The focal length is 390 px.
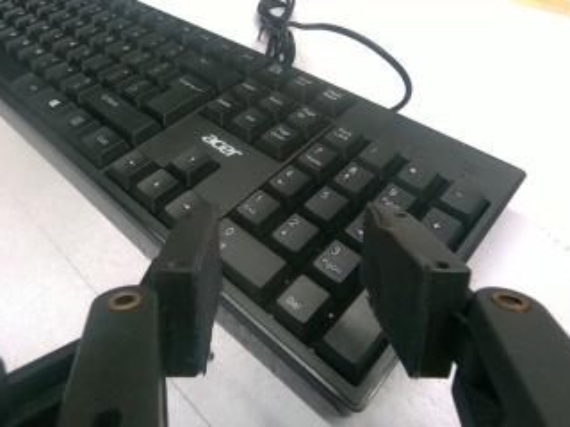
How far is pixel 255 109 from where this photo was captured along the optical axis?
196 millimetres

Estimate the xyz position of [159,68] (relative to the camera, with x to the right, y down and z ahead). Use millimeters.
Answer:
(-72, -83, 216)

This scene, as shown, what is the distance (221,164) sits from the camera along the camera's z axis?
0.570 feet

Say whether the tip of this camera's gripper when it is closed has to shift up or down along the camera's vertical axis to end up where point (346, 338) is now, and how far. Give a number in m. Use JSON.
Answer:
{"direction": "down", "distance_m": 0.032}

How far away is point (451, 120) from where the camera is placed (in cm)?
22.9

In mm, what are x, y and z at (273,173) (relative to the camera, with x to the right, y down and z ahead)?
(-5, -18, 170)

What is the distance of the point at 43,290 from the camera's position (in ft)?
0.480

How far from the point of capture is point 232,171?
0.561 ft

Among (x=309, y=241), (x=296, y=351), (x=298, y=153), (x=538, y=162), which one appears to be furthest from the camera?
(x=538, y=162)

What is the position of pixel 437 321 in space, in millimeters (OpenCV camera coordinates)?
(28, 20, 75)

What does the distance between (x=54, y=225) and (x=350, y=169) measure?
5.28 inches

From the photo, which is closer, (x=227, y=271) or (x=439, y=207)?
(x=227, y=271)

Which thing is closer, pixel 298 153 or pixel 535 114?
pixel 298 153

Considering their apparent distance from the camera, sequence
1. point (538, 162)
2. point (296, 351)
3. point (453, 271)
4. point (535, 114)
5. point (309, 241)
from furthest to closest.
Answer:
point (535, 114) → point (538, 162) → point (309, 241) → point (296, 351) → point (453, 271)

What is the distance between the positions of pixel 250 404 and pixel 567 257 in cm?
14.1

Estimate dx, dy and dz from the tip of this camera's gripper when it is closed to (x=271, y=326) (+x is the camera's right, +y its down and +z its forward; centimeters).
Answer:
(-0.5, 3.1, 1.4)

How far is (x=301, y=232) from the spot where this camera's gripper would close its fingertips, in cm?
3.3

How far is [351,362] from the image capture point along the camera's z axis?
11.6 cm

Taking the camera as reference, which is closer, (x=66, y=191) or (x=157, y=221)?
(x=157, y=221)

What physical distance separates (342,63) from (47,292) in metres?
0.225

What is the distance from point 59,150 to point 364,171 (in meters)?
0.145

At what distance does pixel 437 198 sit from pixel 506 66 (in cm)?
16.8

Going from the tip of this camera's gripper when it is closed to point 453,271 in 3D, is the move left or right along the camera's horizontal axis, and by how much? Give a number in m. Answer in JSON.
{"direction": "right", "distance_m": 0.029}

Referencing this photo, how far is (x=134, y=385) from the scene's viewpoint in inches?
1.94

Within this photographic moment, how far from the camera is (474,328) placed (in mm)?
68

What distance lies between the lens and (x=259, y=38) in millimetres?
285

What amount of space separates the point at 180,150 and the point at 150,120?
2.6cm
